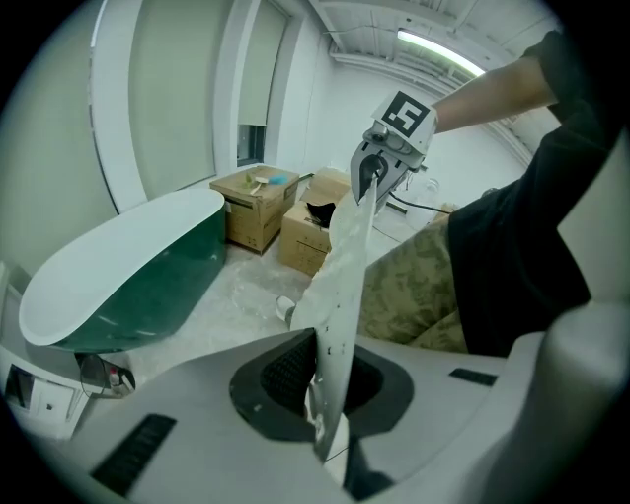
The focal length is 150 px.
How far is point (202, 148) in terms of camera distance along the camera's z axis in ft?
3.832

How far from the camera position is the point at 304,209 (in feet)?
3.781

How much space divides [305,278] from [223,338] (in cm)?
77.6

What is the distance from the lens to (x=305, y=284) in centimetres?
124.2

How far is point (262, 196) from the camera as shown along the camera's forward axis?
1.011 m

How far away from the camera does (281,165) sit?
7.920 ft

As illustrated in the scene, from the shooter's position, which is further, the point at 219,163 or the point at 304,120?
the point at 304,120

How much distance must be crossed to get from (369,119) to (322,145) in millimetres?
1165

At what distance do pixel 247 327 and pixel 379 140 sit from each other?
1.107 m

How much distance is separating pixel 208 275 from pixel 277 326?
626 mm

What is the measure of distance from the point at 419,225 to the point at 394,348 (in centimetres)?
367.0

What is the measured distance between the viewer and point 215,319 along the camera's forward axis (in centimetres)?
84.7

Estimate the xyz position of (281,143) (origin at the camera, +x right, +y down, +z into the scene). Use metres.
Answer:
(-0.547, -1.787, 2.119)

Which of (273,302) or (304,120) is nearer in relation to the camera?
(273,302)

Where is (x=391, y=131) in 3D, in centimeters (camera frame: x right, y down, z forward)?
(12.4, -19.4, 18.7)

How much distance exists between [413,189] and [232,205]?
3841 mm

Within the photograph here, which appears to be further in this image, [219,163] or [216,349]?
[219,163]

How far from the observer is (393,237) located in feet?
7.714

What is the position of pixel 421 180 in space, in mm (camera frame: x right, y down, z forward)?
(2533, -1713, 2922)

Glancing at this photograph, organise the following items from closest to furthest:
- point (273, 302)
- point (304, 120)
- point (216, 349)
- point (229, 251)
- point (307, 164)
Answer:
point (216, 349), point (273, 302), point (229, 251), point (304, 120), point (307, 164)

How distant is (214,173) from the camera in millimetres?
1474

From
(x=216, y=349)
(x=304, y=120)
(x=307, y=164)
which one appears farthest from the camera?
(x=307, y=164)

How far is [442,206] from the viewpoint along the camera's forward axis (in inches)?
120.15
